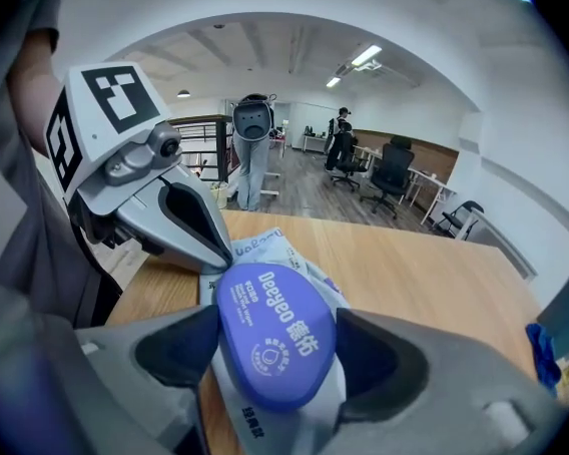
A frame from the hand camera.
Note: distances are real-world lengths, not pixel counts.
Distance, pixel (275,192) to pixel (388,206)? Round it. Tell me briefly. Straight-line distance, pixel (275,192) to pixel (388,206): 186cm.
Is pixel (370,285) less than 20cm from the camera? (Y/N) Y
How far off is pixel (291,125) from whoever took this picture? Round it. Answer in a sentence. In this image, the depth of pixel (291,125) is roughly 537cm.
